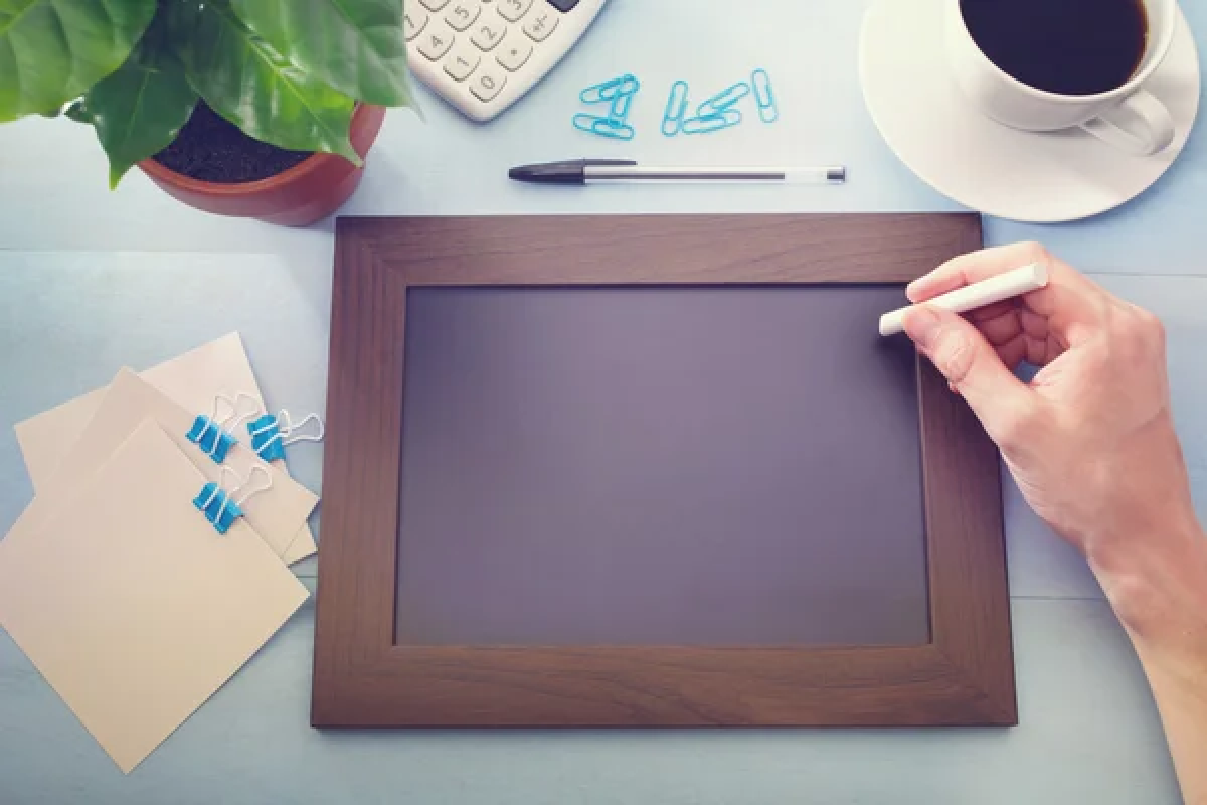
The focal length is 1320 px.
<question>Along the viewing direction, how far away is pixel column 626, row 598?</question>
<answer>0.566 m from the camera.</answer>
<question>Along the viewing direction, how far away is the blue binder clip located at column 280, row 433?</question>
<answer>0.587 m from the camera.</answer>
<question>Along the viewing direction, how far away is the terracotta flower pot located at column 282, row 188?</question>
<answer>0.527 m from the camera.</answer>
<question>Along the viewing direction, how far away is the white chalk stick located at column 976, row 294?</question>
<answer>0.534 m from the camera.</answer>
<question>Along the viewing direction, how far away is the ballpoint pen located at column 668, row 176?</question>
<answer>0.605 m from the camera.</answer>
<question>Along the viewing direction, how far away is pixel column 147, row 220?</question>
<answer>0.608 m from the camera.</answer>
